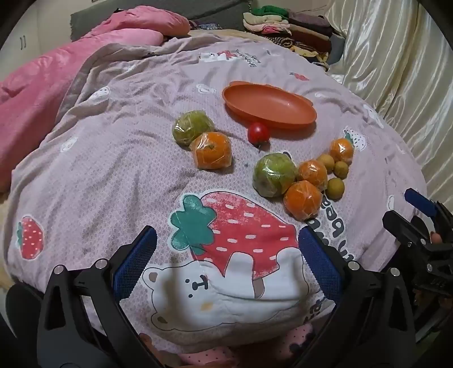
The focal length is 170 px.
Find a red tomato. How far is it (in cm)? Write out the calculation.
Pixel: (258, 133)
Endpoints: (247, 139), (268, 128)
Size in pixels = sqrt((268 - 247)**2 + (139 - 128)**2) = 24 px
Real size ~ 3.1 cm
Distance = focal length * real size / size in pixels = 170 * 3.1 / 24 = 22.0 cm
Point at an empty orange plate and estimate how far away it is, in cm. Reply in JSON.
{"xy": [269, 106], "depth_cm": 28.2}
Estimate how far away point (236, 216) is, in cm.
16.1
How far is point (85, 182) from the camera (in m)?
0.149
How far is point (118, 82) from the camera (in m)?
0.273
